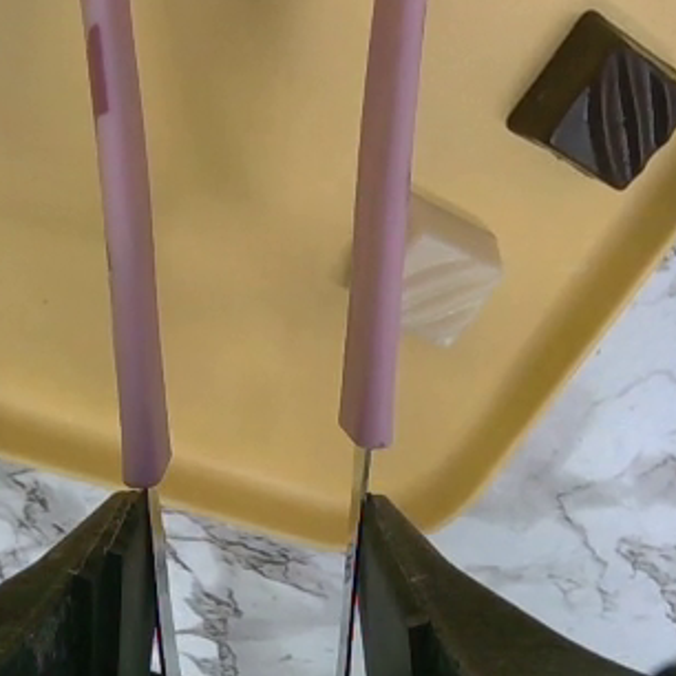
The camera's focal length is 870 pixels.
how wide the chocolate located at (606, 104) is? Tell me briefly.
To fit around the chocolate located at (606, 104), the fingers should spread 2.8 cm.

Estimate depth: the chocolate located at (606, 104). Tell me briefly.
In camera coordinates, the chocolate located at (606, 104) has a depth of 16.7 cm.

